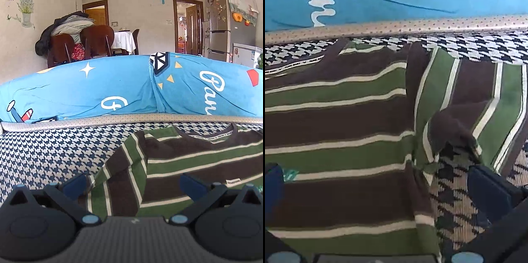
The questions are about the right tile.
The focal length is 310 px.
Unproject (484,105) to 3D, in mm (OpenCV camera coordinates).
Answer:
(76, -21, 262)

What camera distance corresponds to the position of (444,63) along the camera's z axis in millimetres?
329

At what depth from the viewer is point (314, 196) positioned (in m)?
0.23

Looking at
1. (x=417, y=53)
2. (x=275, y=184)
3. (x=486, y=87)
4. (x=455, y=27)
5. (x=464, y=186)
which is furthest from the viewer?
(x=455, y=27)

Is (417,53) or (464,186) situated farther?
(417,53)

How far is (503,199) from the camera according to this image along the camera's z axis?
10.1cm

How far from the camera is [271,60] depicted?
0.39 m

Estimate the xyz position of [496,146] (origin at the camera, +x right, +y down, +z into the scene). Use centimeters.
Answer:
(8.0, 1.3, 24.0)

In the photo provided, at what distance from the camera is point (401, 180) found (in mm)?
236

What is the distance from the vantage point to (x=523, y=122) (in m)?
0.26

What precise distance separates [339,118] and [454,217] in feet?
0.47

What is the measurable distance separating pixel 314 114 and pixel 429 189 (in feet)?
0.44

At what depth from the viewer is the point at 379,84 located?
1.038 ft

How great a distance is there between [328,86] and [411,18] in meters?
0.18

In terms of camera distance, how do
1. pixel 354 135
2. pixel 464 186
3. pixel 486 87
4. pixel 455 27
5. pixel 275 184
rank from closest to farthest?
pixel 275 184 → pixel 464 186 → pixel 354 135 → pixel 486 87 → pixel 455 27

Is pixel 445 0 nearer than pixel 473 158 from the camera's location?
No

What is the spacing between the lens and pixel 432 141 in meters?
0.23

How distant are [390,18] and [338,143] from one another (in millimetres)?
234

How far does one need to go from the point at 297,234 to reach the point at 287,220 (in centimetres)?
1.6

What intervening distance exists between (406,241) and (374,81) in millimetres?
177

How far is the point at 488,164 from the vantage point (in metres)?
0.23

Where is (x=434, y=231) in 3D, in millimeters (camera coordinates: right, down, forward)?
(25, 66, 198)

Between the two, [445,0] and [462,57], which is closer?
[462,57]
